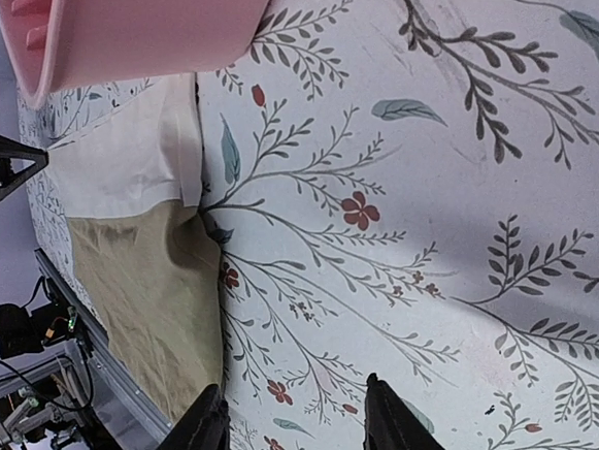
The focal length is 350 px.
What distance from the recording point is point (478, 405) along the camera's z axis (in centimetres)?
11.3

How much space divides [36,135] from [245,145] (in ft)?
1.421

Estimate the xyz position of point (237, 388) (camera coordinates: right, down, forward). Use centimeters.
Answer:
(-4.1, 10.8, 21.4)

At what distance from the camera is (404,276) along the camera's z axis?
12.0 cm

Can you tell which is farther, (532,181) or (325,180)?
(325,180)

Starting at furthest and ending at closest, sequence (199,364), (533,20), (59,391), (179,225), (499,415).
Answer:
1. (59,391)
2. (199,364)
3. (179,225)
4. (499,415)
5. (533,20)

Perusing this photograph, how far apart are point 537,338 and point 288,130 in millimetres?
118

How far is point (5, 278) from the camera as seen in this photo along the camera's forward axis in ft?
1.897

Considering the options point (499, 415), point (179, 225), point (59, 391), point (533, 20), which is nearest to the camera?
point (533, 20)

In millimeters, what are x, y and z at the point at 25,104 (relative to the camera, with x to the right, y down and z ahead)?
(-437, -190, 419)

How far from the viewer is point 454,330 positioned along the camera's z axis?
113mm

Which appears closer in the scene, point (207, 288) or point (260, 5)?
point (260, 5)

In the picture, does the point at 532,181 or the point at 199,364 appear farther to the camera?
the point at 199,364

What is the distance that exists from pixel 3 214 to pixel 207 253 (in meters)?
0.674

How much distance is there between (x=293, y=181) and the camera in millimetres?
138

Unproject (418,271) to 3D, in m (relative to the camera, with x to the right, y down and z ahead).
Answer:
(0.041, 0.016, 0.117)

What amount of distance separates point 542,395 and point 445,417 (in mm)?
43

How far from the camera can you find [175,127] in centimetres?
17.6

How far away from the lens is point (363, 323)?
13.7 centimetres

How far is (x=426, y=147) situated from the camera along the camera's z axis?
4.06 inches

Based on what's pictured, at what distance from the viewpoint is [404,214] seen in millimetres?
114

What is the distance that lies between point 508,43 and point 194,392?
27.5cm

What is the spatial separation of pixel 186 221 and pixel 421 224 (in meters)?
0.116
